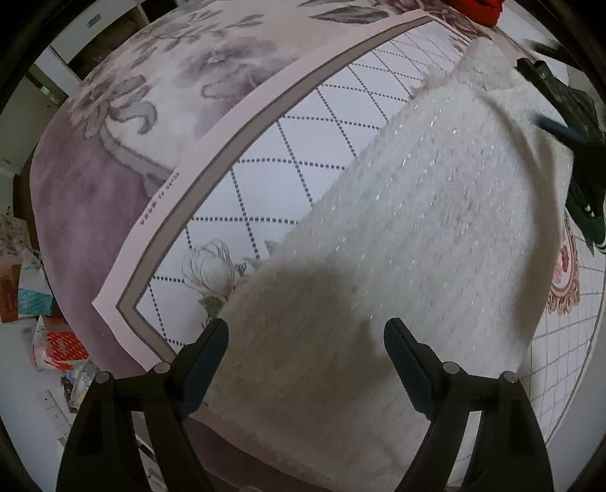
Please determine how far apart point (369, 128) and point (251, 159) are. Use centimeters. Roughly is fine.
About 12 centimeters.
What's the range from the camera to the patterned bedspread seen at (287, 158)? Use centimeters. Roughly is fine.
Approximately 19 centimeters.
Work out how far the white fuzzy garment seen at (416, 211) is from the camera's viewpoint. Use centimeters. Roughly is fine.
Approximately 18 centimeters.
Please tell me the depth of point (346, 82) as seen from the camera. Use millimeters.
Close to 204 millimeters.
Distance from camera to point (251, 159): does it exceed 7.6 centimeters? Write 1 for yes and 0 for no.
1
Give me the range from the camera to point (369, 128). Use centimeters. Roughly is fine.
Depth: 20 centimeters.
